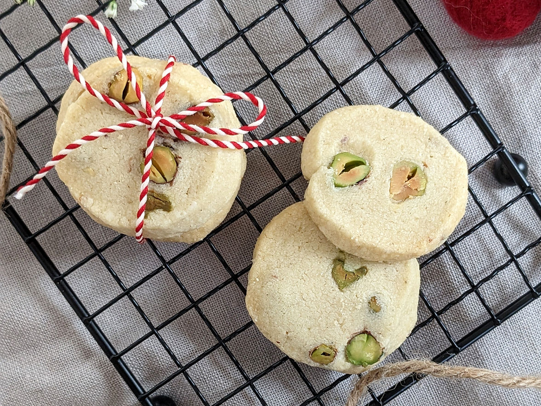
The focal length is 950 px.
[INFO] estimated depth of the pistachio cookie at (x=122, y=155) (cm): 27
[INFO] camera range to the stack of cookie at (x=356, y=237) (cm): 26
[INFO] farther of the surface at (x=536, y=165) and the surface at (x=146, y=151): surface at (x=536, y=165)
